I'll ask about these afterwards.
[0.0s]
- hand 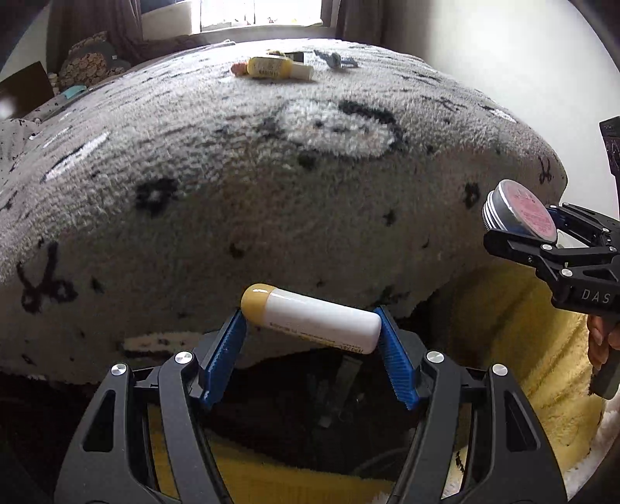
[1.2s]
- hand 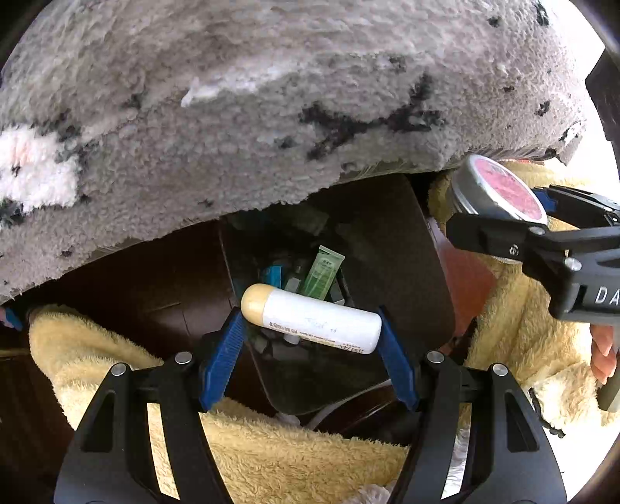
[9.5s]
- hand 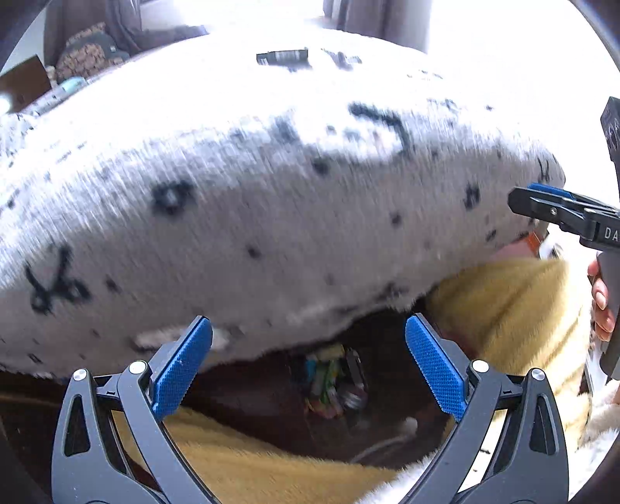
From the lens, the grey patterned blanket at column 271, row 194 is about 13.4 cm away.
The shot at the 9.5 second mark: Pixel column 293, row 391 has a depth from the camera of 42.7 cm.
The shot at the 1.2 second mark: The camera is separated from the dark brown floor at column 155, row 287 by 31.8 cm.
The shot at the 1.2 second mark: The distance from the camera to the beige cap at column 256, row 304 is 10.6 cm.
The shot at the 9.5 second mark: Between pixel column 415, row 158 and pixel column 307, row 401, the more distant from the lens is pixel column 307, row 401.
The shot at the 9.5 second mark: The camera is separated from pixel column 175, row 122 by 15.2 cm.
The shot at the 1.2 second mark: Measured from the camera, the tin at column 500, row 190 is 9.2 cm away.
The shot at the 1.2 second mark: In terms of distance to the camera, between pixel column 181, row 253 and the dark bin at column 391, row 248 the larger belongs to pixel column 181, row 253.
